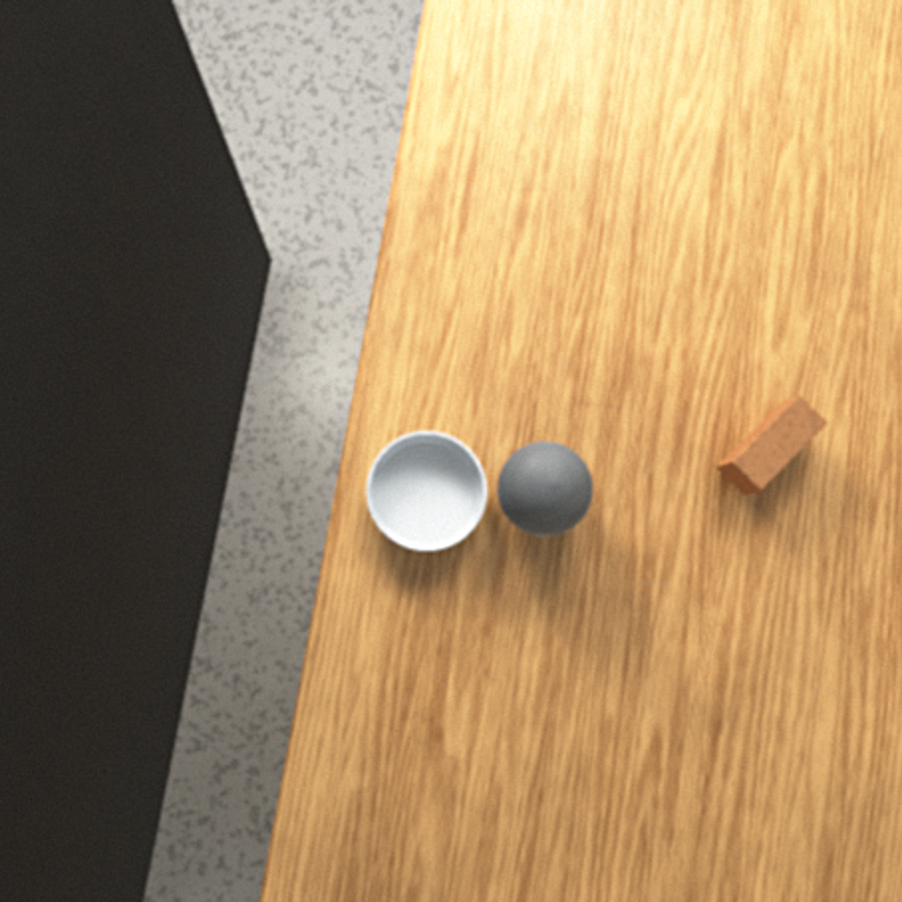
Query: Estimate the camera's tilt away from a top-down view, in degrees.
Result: roughly 9 deg
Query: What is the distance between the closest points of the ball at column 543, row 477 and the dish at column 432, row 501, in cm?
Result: roughly 0.7cm
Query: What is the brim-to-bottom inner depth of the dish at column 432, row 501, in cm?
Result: roughly 1.8cm
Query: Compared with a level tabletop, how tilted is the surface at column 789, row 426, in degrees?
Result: roughly 1 deg
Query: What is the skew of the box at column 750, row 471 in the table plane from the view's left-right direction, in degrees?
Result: roughly 44 deg
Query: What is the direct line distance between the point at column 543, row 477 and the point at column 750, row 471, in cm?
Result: roughly 13.3cm
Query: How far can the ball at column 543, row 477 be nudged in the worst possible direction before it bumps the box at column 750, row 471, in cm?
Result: roughly 8.6cm
